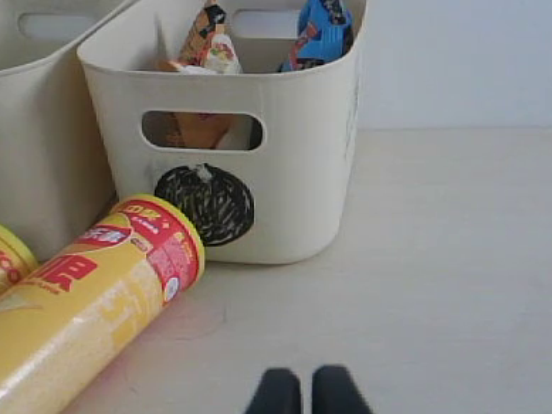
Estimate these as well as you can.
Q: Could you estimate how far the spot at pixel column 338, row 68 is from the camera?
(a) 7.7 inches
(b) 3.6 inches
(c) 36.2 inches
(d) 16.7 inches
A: d
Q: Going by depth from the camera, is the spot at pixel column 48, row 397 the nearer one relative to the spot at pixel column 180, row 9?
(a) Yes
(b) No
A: a
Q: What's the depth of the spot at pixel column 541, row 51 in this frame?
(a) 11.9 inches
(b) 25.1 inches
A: b
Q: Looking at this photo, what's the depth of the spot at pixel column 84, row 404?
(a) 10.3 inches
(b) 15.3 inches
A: b
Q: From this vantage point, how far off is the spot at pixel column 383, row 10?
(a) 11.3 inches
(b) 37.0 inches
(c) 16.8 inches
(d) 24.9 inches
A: d
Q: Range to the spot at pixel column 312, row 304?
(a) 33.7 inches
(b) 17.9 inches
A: b
